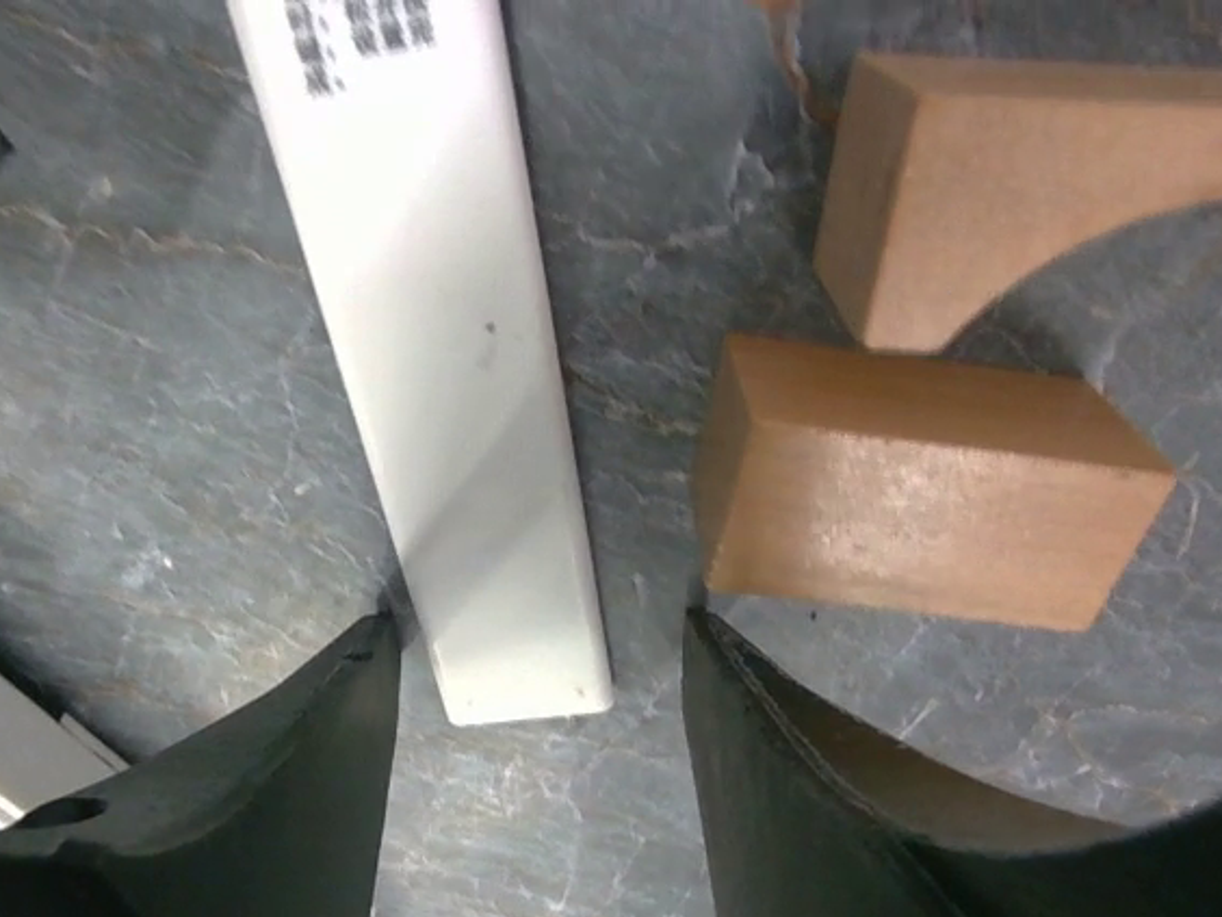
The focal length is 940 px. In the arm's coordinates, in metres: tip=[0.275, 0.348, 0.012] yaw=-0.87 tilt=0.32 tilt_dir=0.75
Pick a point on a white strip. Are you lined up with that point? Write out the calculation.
White strip: at (382, 87)
Spot straight below the gripper: (539, 630)
Offset right in the image ≈ -0.017 m
Offset up in the image ≈ 0.079 m
Image right, in the arm's axes = (cos(yaw), sin(yaw)) = (cos(-0.87), sin(-0.87)) = (0.645, -0.764)
Image up, in the arm's axes = (-sin(yaw), cos(yaw)) = (0.764, 0.645)
Move = offset right × image right + offset up × image up = -0.017 × (0.645, -0.764) + 0.079 × (0.764, 0.645) = (0.049, 0.064) m
Target = tip + move = (0.275, 0.348) + (0.049, 0.064) = (0.324, 0.412) m
Distance to move = √(0.049² + 0.064²) = 0.081 m
Lined up (within 0.02 m)? 0.081 ≥ 0.02, so no
